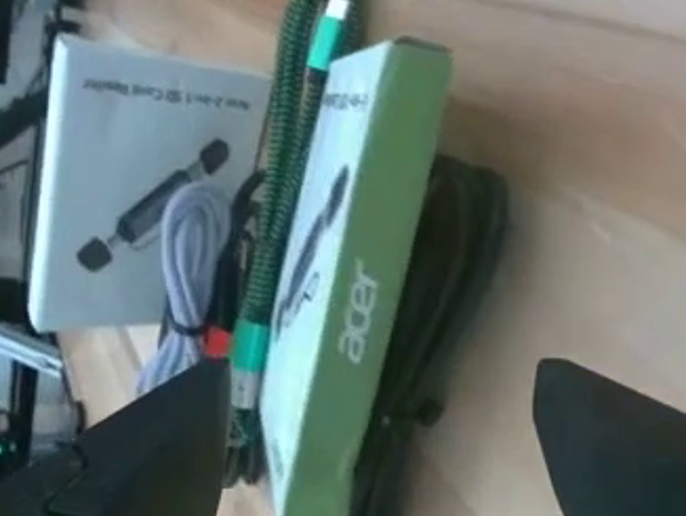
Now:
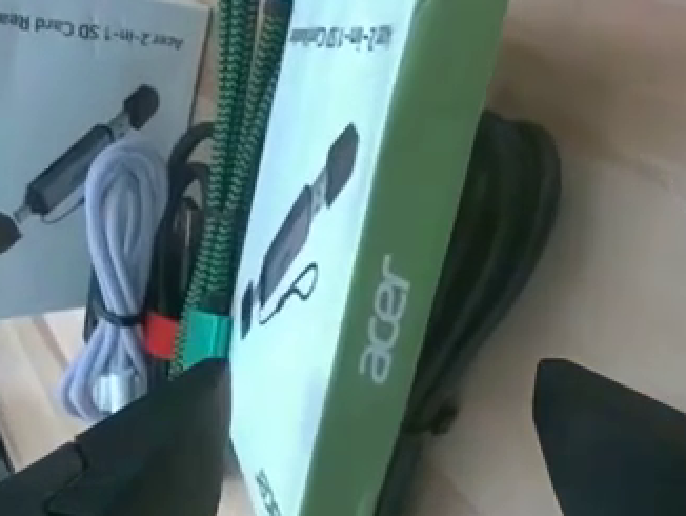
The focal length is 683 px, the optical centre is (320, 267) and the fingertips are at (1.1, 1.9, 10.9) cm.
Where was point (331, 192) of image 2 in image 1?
[330, 218]
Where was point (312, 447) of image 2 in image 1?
[304, 409]
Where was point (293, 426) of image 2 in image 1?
[294, 396]
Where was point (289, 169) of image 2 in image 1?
[312, 204]
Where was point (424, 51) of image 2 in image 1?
[384, 114]
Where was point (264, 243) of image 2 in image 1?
[293, 264]
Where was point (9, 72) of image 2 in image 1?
[112, 128]
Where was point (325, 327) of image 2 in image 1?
[317, 319]
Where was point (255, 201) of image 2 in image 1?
[292, 232]
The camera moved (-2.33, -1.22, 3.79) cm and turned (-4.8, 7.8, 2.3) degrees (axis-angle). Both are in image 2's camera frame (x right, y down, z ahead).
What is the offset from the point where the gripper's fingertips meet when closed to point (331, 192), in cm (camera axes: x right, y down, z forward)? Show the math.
In image 1: (330, 218)
Lens distortion: small
Without the rotation = (330, 218) rotated by (4.8, -7.8, -2.3) degrees = (233, 161)
Disparity in x = 233 - 331 = -98 px
Pixels from centre = 233 - 320 = -87 px
Depth = (focal length * move right - pixels from centre * move ahead) / disparity = (683 * (-2.33) - (-87) * 3.79) / (-98) = (-1591.39 - (-329.73)) / (-98) = -1261.66 / (-98) = 12.9 cm
Right of the camera = (x - centre x) * depth / focal length = (331 - 320) * 12.9 / 683 = 0.2 cm
Down from the camera = (y - centre y) * depth / focal length = (192 - 267) * 12.9 / 683 = -1.4 cm
From the fingertips = (right, down, depth) - fingertips = (0.2, -1.4, 12.9) - (1.1, 1.9, 10.9) = (-0.9, -3.3, 2.0) cm
Between the fingers? no
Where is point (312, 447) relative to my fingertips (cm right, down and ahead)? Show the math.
In image 1: (304, 409)
Lens distortion: small
Without the rotation = (304, 409) rotated by (4.8, -7.8, -2.3) degrees = (216, 354)
Disparity in x = 216 - 312 = -96 px
Pixels from centre = 216 - 320 = -104 px
Depth = (focal length * move right - pixels from centre * move ahead) / disparity = (683 * (-2.33) - (-104) * 3.79) / (-96) = (-1591.39 - (-394.16)) / (-96) = -1197.23 / (-96) = 12.5 cm
Right of the camera = (x - centre x) * depth / focal length = (312 - 320) * 12.5 / 683 = -0.1 cm
Down from the camera = (y - centre y) * depth / focal length = (447 - 267) * 12.5 / 683 = 3.3 cm
From the fingertips = (right, down, depth) - fingertips = (-0.1, 3.3, 12.5) - (1.1, 1.9, 10.9) = (-1.2, 1.4, 1.6) cm
Between the fingers? no
